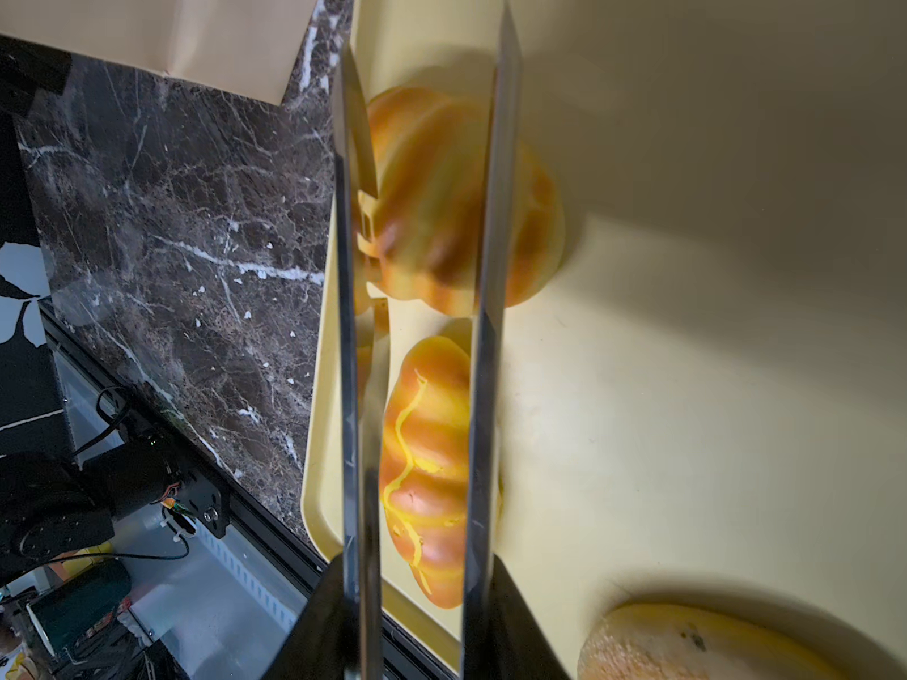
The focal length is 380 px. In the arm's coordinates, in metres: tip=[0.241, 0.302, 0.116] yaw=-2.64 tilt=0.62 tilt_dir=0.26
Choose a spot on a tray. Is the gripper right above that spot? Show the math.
Tray: pixel (730, 357)
Going straight down, the gripper lands at: (532, 415)
Offset right in the image ≈ 0.060 m
Offset up in the image ≈ 0.038 m
Image right, in the arm's axes = (cos(yaw), sin(yaw)) = (cos(-2.64), sin(-2.64)) = (-0.877, -0.481)
Image up, in the arm's axes = (-sin(yaw), cos(yaw)) = (0.481, -0.877)
Move = offset right · image right + offset up · image up = 0.060 · (-0.877, -0.481) + 0.038 · (0.481, -0.877) = (-0.034, -0.062) m
Target = tip + move = (0.241, 0.302) + (-0.034, -0.062) = (0.207, 0.240) m
Length of the move = √((-0.034)² + (-0.062)²) = 0.071 m
Lined up (within 0.02 m)? 0.071 ≥ 0.02, so no
